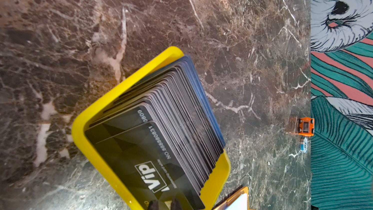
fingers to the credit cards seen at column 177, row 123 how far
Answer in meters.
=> About 0.052 meters
